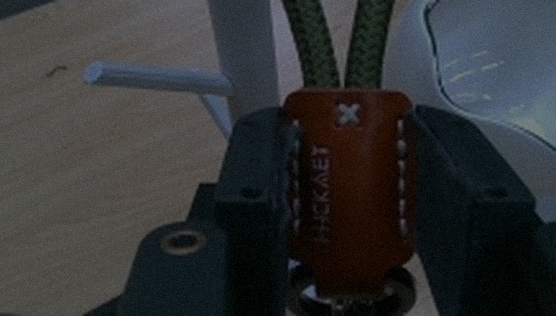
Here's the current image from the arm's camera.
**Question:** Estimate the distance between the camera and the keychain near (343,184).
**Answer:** 94mm.

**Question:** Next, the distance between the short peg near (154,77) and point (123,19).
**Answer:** 326mm.

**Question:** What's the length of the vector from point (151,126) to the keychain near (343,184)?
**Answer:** 301mm.

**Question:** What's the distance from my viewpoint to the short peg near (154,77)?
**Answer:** 168mm.

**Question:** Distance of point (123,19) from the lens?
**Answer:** 466mm.

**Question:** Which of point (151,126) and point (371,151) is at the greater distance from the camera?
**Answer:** Point (151,126).

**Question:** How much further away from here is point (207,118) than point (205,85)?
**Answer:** 197mm.

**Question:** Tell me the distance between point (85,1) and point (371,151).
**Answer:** 457mm.

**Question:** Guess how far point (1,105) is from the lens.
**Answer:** 399mm.

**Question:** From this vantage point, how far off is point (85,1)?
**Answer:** 488mm.

